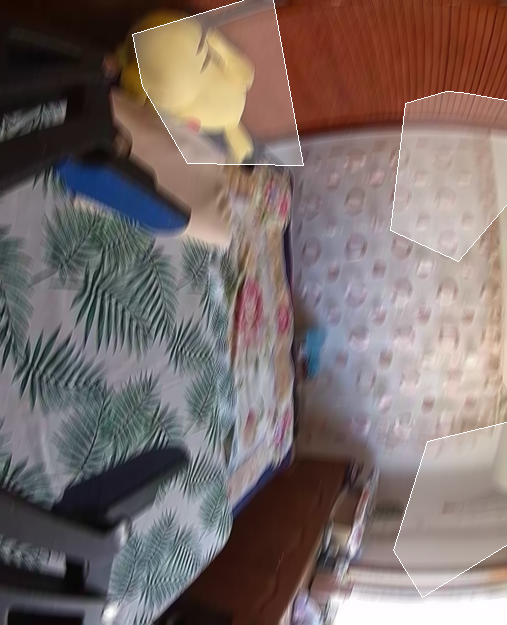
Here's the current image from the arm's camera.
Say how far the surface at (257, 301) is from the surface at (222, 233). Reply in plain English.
Looks like 0.81 meters.

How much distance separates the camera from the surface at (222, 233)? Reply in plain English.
Depth: 0.44 meters.

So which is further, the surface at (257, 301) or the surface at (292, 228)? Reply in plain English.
The surface at (292, 228).

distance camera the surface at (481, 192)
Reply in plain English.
1.55 meters, roughly.

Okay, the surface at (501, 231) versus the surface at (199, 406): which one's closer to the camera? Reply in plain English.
Should be the surface at (199, 406).

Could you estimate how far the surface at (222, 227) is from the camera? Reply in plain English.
Roughly 0.43 meters from the viewpoint.

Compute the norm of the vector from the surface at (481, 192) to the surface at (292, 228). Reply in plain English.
1.41 meters or so.

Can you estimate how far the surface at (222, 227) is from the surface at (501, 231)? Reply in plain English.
Around 2.08 meters.

